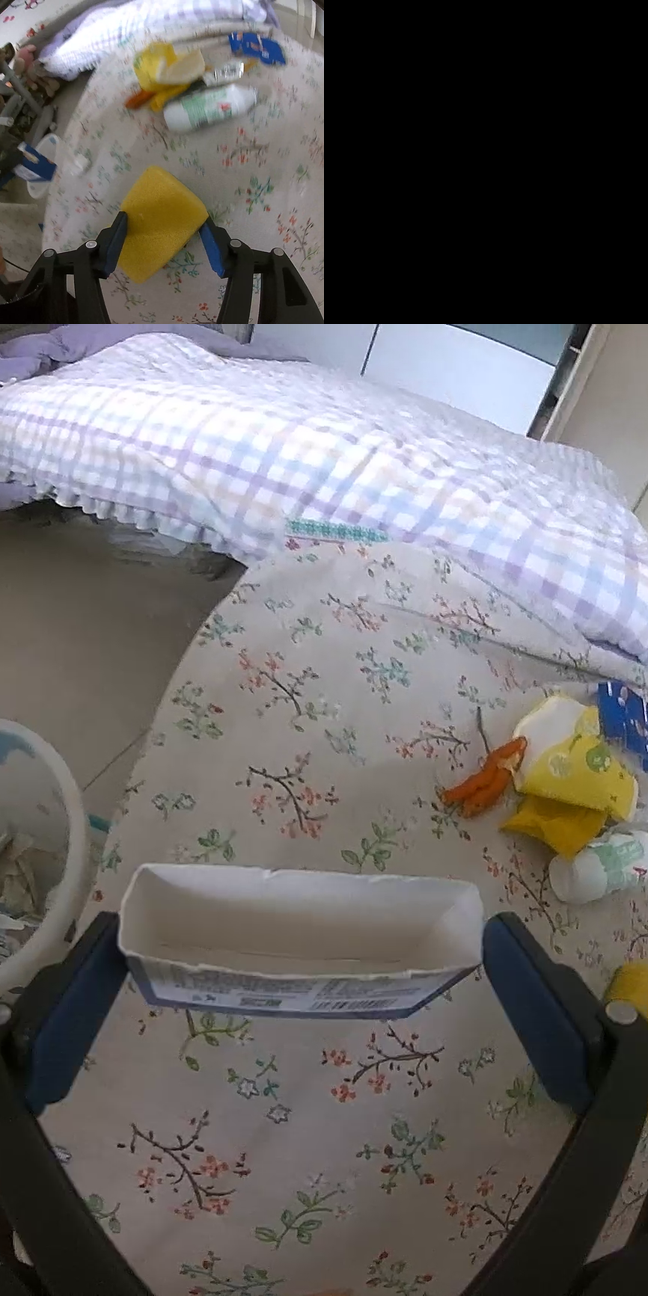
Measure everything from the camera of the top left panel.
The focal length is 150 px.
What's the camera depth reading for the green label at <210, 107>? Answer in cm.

15.5

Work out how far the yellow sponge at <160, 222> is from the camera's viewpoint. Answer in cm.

10.3

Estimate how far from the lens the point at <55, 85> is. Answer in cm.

114.6

